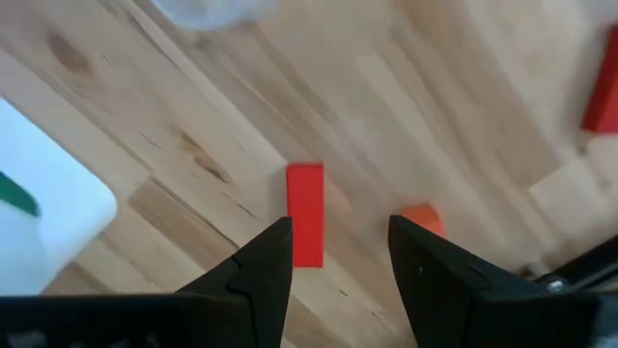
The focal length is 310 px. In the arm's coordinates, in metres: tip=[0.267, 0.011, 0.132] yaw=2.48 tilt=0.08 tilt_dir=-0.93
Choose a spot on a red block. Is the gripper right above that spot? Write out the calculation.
Red block: at (305, 174)
Spot straight below the gripper: (343, 138)
Gap right in the image ≈ -0.029 m
Gap up in the image ≈ -0.029 m
Image right, in the arm's axes = (cos(yaw), sin(yaw)) = (cos(2.48), sin(2.48)) = (-0.789, 0.614)
Image up, in the arm's axes = (-sin(yaw), cos(yaw)) = (-0.614, -0.789)
Move = gap right × image right + gap up × image up = -0.029 × (-0.789, 0.614) + (-0.029) × (-0.614, -0.789) = (0.041, 0.005) m
New position = tip + move = (0.267, 0.011) + (0.041, 0.005) = (0.308, 0.016) m
Distance to move = √(0.041² + 0.005²) = 0.041 m
Lined up (within 0.02 m)? 0.041 ≥ 0.02, so no
